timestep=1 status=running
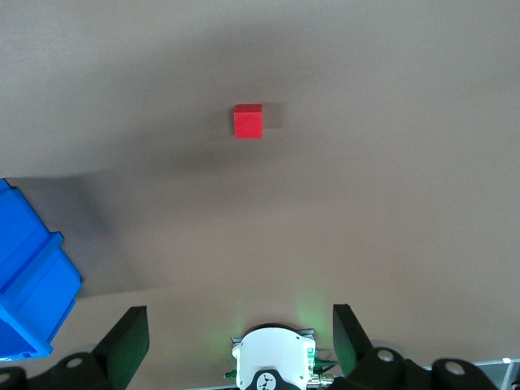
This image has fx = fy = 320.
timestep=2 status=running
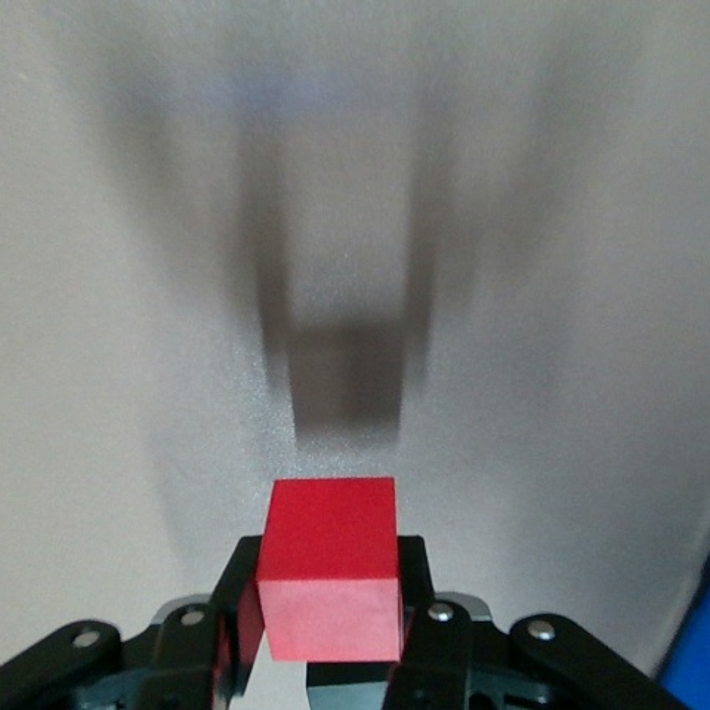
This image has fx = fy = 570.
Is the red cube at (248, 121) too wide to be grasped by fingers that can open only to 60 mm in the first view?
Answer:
No.
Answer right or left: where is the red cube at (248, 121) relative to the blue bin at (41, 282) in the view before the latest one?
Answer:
right
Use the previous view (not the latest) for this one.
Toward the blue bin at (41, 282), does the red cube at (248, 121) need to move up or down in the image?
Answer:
down
